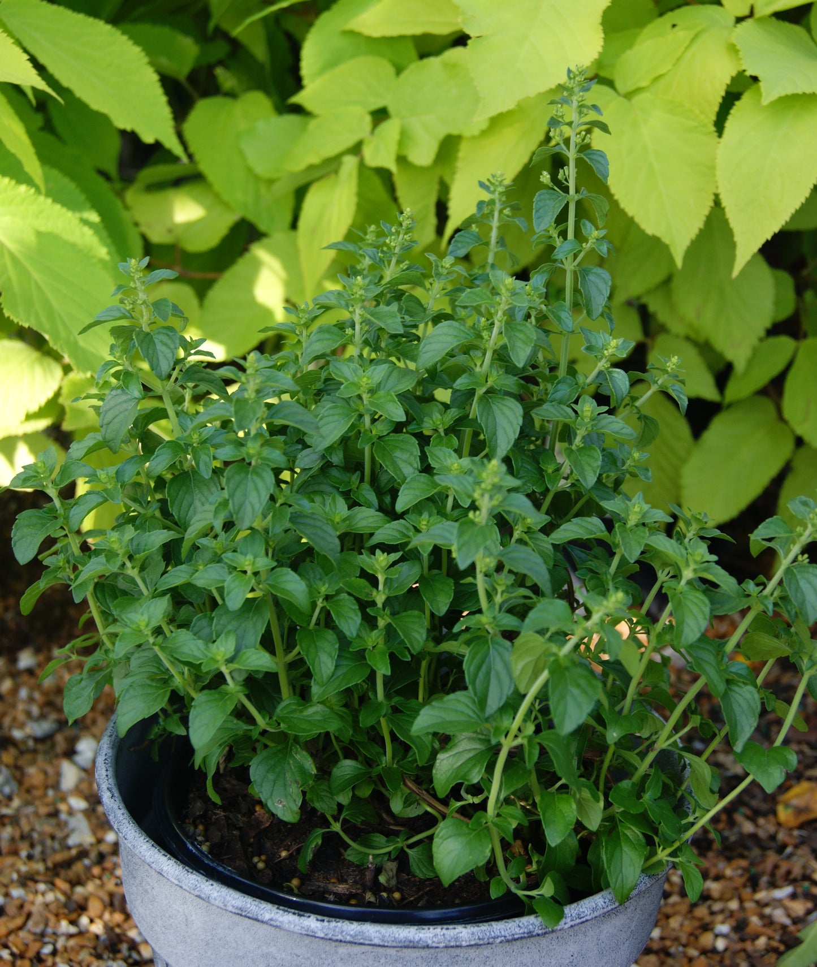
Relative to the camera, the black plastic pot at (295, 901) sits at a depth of 26.3 inches.
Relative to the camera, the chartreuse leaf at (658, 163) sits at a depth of 36.9 inches.
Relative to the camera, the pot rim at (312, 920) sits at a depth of 24.5 inches.
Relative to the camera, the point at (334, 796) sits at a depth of 27.2 inches.
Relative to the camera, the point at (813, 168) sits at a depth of 35.9 inches.
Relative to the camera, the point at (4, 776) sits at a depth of 41.7 inches.
